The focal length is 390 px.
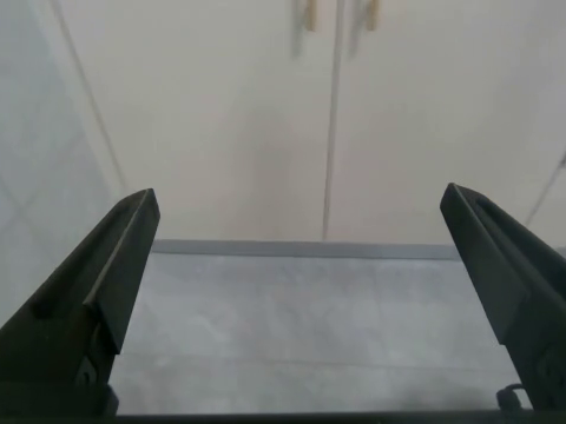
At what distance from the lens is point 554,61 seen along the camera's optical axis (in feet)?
1.792

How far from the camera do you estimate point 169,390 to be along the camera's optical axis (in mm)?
699

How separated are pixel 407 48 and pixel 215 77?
0.922 feet

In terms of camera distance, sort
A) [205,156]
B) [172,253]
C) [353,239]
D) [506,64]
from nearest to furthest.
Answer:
1. [506,64]
2. [205,156]
3. [353,239]
4. [172,253]

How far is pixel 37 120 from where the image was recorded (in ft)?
1.789

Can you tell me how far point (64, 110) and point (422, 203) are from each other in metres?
0.653

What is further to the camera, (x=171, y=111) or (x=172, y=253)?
(x=172, y=253)

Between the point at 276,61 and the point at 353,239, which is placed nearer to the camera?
the point at 276,61

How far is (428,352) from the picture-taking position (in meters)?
0.752

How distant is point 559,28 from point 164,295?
840 mm

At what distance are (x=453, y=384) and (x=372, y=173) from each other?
1.379 ft

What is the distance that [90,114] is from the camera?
0.630 meters

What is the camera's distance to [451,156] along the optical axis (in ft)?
2.174

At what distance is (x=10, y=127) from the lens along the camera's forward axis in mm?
496

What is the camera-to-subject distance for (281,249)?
3.010ft

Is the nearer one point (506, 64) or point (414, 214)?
point (506, 64)

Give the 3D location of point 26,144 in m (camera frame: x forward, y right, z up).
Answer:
(0.527, -0.363, 0.096)

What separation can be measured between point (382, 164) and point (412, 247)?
0.297 meters

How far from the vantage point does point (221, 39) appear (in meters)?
0.537

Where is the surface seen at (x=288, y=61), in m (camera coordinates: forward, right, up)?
(0.557, 0.008, 0.219)

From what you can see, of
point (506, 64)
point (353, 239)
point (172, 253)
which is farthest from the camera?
point (172, 253)

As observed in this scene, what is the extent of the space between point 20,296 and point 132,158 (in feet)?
0.951

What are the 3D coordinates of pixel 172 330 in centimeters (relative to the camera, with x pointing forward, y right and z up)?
(78.5, -23.0, -24.6)
